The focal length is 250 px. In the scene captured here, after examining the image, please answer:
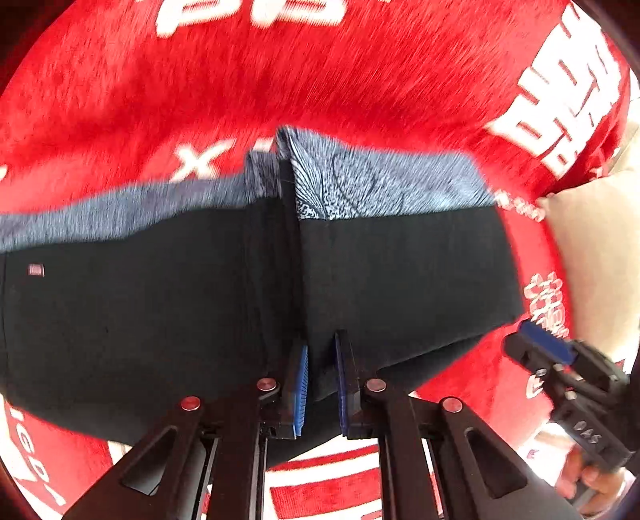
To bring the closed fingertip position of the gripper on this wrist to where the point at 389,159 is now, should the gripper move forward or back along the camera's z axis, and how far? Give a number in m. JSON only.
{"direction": "forward", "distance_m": 0.032}

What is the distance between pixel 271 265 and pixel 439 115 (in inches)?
9.67

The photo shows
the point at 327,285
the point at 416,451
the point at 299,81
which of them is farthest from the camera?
the point at 299,81

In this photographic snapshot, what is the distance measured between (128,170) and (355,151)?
9.07 inches

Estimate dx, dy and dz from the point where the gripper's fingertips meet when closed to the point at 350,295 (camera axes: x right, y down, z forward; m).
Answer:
(0.016, -0.022, 0.001)

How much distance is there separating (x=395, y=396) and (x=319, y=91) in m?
0.236

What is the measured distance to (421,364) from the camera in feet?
0.483

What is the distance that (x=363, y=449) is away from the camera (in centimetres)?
14.8

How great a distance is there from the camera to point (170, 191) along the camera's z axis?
0.147 metres

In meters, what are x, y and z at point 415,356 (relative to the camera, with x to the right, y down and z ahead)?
(0.057, 0.051, 0.137)

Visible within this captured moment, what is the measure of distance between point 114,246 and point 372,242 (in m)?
0.188

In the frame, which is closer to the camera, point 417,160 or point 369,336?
point 369,336

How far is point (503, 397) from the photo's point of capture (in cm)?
19.3

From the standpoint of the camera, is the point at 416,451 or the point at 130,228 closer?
the point at 416,451

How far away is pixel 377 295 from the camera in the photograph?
137mm

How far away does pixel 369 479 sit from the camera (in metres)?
0.143

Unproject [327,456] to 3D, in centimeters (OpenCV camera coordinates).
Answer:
(0.4, 13.3, 14.2)

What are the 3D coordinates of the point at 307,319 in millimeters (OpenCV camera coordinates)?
(-7, 23, 120)

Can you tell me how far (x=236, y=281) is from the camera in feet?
0.459

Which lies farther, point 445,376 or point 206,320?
point 445,376

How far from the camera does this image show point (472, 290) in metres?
0.157

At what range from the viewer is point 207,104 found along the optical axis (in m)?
0.174

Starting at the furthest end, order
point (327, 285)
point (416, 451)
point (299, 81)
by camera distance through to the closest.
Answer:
point (299, 81)
point (327, 285)
point (416, 451)

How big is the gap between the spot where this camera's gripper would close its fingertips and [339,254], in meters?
0.046

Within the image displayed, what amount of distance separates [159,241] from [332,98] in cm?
19.5

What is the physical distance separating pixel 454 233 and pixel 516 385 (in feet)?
0.706

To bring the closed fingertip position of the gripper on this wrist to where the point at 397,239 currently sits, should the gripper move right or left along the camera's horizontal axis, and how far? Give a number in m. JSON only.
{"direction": "right", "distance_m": 0.048}
